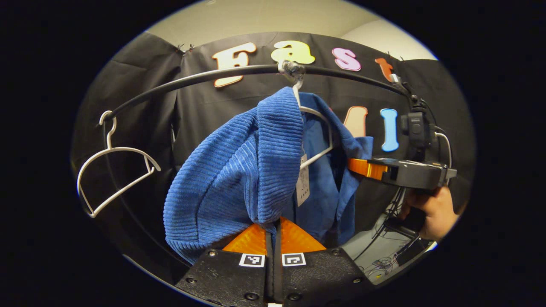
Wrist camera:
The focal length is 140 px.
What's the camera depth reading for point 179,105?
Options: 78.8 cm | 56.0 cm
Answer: 56.0 cm
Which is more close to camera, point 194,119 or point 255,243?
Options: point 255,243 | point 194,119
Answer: point 255,243
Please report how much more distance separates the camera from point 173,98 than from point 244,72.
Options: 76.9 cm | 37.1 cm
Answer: 37.1 cm
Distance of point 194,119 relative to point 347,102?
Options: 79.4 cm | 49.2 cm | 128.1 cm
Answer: 79.4 cm
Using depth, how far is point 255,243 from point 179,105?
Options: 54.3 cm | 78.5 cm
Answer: 78.5 cm
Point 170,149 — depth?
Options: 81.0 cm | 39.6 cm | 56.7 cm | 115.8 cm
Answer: 56.7 cm
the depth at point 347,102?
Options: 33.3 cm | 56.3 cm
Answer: 56.3 cm
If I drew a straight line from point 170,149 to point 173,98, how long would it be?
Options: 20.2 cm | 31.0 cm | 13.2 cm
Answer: 31.0 cm
